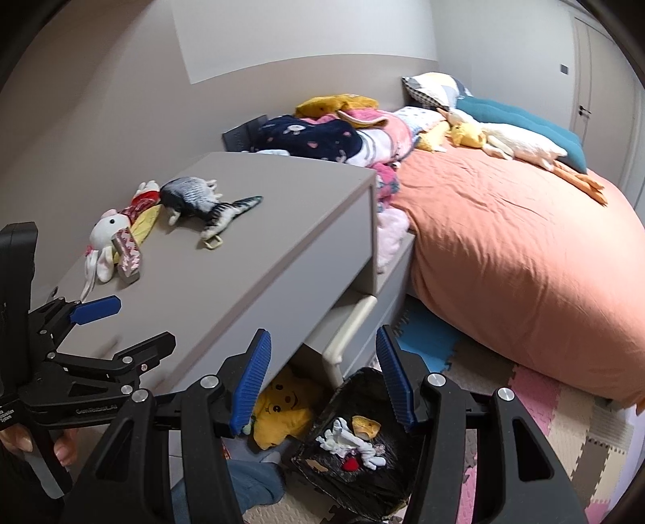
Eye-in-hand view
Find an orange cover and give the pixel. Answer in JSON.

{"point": [503, 250]}

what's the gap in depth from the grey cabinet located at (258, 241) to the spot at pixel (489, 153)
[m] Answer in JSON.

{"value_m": 0.689}

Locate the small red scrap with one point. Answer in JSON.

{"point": [349, 464]}

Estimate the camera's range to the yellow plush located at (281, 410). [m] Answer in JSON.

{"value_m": 0.732}

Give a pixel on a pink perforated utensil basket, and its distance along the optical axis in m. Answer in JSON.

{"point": null, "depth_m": null}

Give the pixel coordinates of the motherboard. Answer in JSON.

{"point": null}

